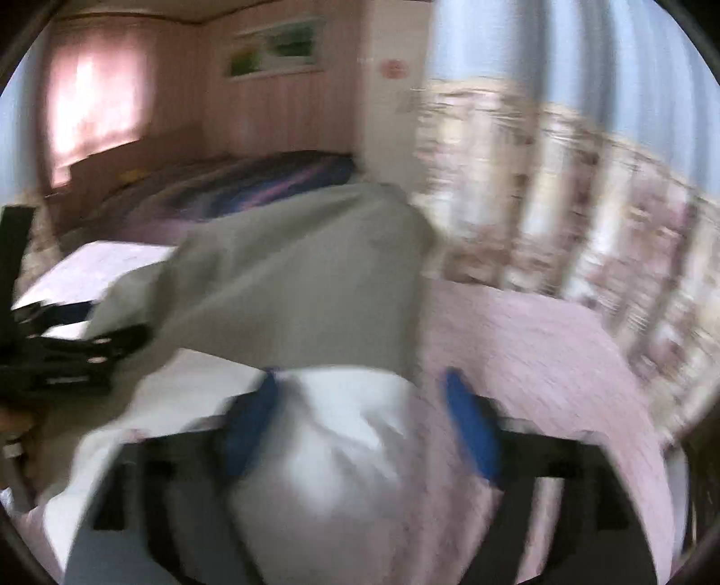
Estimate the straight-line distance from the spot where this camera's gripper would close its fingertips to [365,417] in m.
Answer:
0.037

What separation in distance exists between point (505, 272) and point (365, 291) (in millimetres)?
253

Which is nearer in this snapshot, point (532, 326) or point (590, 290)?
point (532, 326)

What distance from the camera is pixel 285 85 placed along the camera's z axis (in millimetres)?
2265

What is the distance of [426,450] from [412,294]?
0.104 metres

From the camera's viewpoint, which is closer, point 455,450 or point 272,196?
point 455,450

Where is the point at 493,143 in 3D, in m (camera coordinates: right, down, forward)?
(0.138, -0.158, 0.233)

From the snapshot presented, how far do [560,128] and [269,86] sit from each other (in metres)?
3.201

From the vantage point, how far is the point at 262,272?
0.176 m

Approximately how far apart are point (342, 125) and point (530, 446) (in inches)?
120.18

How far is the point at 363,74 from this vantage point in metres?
1.740

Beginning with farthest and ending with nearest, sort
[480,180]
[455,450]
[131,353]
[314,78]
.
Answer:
[314,78] > [480,180] > [455,450] > [131,353]

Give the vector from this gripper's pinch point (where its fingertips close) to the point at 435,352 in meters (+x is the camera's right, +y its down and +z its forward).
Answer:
(0.063, 0.013, 0.104)

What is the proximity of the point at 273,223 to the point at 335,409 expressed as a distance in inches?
6.30

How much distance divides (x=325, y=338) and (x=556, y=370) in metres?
0.226

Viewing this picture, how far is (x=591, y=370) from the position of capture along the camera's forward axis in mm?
206

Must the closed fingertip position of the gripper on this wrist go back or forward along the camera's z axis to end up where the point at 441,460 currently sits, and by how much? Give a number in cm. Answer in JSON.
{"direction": "forward", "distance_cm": 2.3}

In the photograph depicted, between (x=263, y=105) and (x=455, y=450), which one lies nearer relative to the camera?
(x=455, y=450)

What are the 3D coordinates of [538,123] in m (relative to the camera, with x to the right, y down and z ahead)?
(0.200, -0.194, 0.219)

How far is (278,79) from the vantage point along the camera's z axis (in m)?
2.222

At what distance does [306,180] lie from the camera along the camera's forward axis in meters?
1.536

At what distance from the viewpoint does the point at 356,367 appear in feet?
0.375

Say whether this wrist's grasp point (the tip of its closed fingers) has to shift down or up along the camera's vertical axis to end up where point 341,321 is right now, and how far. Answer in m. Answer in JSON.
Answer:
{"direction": "up", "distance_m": 0.024}

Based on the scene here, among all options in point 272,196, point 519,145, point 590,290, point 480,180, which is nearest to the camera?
point 519,145

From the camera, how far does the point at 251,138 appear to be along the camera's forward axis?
265.8 cm

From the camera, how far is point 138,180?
1.830m

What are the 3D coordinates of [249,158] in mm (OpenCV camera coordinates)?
(-1154, -1409, 2427)
